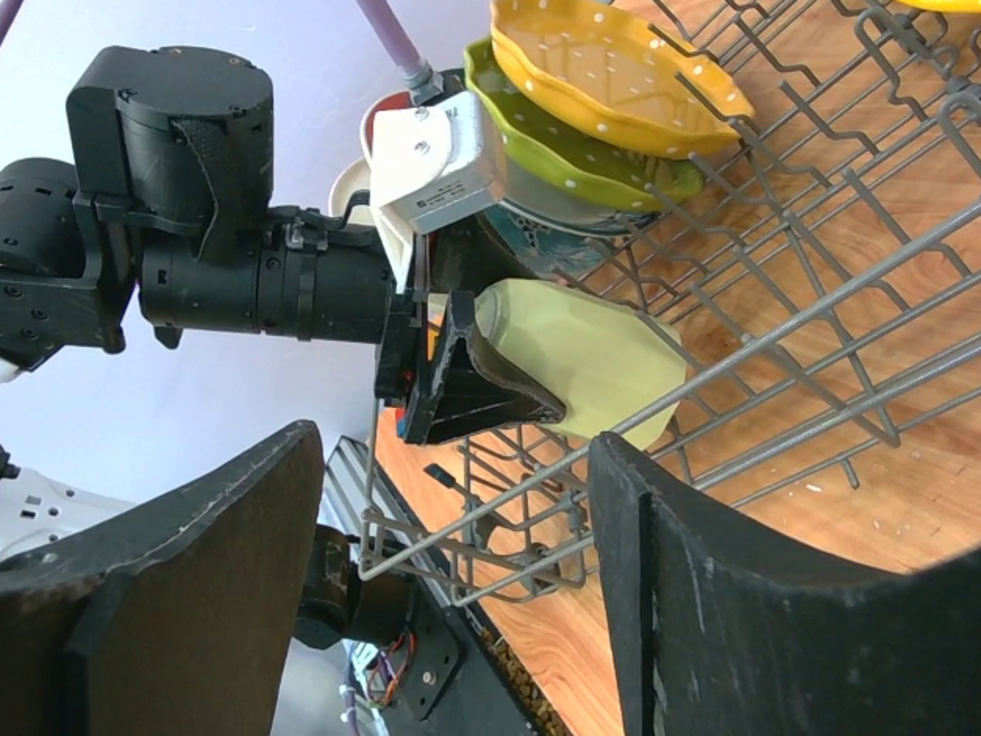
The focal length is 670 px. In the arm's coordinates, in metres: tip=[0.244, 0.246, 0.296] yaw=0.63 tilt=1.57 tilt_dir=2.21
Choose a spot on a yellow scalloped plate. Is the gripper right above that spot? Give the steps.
Yellow scalloped plate: at (585, 57)
Spot straight below the gripper: (948, 666)
Gap right in the image ≈ -0.024 m
Gap up in the image ≈ 0.373 m
Image right, in the arm's axes = (cos(yaw), sin(yaw)) = (cos(0.63), sin(0.63)) = (0.808, 0.589)
Image up, in the arm's axes = (-sin(yaw), cos(yaw)) = (-0.589, 0.808)
Move = gap right · image right + gap up · image up = -0.024 · (0.808, 0.589) + 0.373 · (-0.589, 0.808) = (-0.239, 0.287) m
New position = tip + move = (0.244, 0.246) + (-0.239, 0.287) = (0.005, 0.533) m
Length of the move = √((-0.239)² + 0.287²) = 0.373 m
Lined up (within 0.02 m)? 0.373 ≥ 0.02, so no
